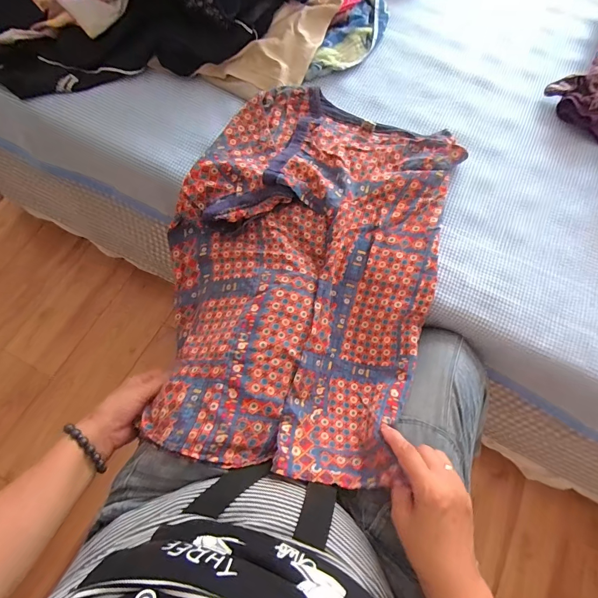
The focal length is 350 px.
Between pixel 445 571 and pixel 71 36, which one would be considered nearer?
pixel 445 571

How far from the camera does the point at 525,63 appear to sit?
0.61 metres

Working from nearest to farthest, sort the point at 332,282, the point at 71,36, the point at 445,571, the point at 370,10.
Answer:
1. the point at 445,571
2. the point at 332,282
3. the point at 71,36
4. the point at 370,10

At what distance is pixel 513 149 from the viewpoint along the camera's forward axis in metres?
0.55

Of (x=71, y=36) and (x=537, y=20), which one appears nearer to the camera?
(x=71, y=36)

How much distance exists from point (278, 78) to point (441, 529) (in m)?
0.63

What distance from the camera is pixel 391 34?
60.2 cm

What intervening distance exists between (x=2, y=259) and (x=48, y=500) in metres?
0.87

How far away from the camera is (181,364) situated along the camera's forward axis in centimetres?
46.4

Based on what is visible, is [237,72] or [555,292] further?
[237,72]

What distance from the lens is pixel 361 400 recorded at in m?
0.46

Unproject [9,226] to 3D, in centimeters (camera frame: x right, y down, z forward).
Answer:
(-80.7, -20.2, 97.9)

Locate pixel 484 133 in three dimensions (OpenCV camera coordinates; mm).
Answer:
(304, -271, 563)

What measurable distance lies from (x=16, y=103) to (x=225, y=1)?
338 millimetres

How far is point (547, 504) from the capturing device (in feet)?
2.67

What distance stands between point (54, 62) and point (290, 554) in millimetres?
721

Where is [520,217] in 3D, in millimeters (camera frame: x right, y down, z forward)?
(338, -124, 523)

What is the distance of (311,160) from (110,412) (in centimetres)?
43.8

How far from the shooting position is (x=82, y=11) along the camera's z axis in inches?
20.06

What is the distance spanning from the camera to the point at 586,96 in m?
0.54

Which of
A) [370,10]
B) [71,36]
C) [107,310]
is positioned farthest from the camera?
[107,310]

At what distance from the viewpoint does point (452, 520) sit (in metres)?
0.32

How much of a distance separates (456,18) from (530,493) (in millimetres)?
1029
